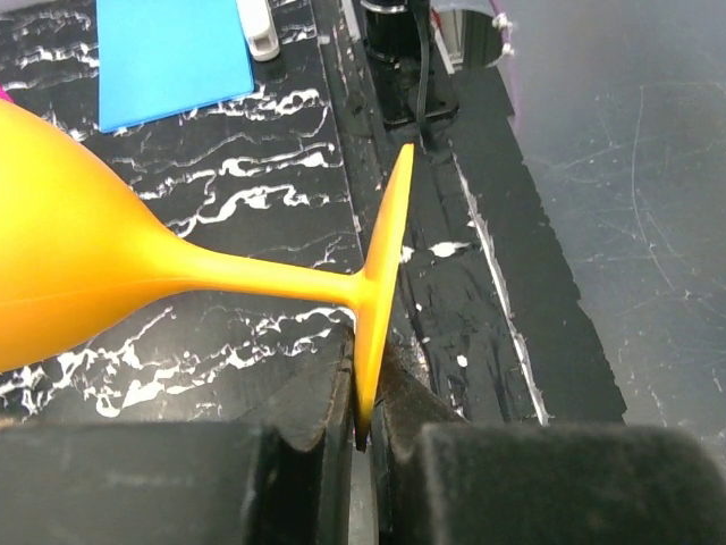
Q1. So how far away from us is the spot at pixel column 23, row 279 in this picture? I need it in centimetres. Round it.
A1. roughly 11 centimetres

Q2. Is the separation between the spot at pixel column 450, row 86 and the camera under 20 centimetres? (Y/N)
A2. N

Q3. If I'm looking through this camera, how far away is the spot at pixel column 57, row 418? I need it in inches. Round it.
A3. roughly 14 inches

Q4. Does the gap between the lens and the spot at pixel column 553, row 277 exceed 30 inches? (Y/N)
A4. N

